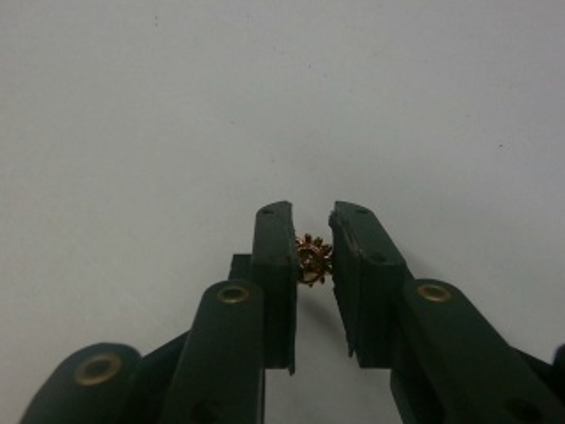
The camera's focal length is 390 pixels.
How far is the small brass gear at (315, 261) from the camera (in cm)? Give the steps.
Real span ≈ 1.2 cm
Edge pixels: (313, 237), (317, 281)
Span in the image = √((317 − 313)² + (281 − 237)²) = 44 px
Depth = focal length × real span / span in the image = 390 × 1.2 / 44 = 10.6 cm
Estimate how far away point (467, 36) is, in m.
0.18
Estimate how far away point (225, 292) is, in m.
0.07
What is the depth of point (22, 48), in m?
0.20
